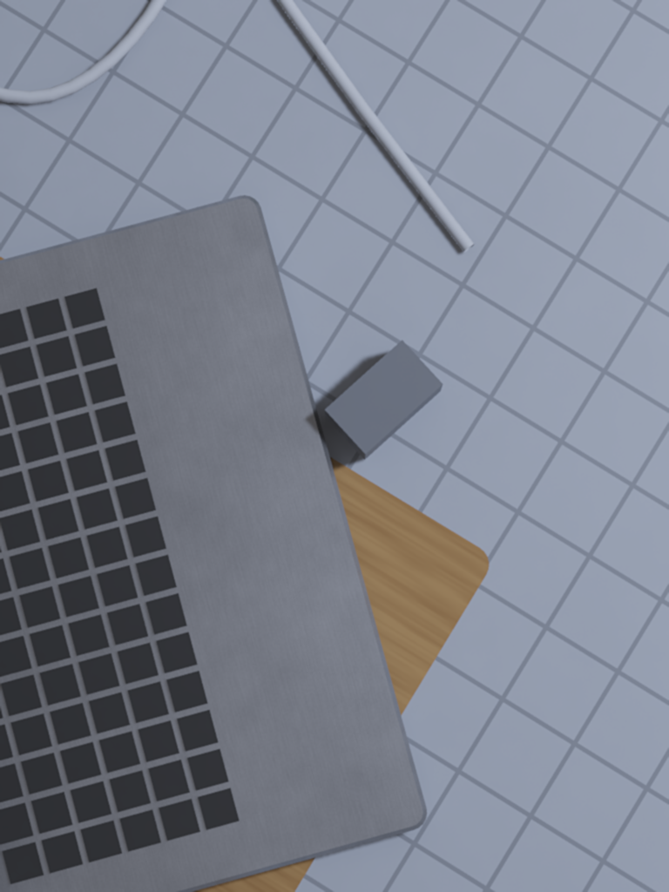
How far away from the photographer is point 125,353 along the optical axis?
120.7 cm

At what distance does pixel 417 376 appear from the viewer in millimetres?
1191

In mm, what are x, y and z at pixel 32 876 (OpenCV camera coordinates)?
(-141, 202, 1179)

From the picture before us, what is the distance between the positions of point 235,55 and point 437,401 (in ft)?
0.648

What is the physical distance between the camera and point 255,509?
119.9 centimetres

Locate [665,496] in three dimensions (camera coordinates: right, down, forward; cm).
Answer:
(16.0, 2.4, 121.2)

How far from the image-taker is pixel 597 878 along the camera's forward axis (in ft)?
3.913

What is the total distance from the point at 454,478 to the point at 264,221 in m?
0.154

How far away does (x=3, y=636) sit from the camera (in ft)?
3.912

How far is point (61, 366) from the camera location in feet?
3.954

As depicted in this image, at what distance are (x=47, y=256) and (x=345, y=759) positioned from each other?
0.280 metres

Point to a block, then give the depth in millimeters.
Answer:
(383, 399), 1190 millimeters

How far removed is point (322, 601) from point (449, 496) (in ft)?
0.264

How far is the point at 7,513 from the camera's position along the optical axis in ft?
3.933

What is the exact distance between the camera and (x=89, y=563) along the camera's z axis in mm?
1196
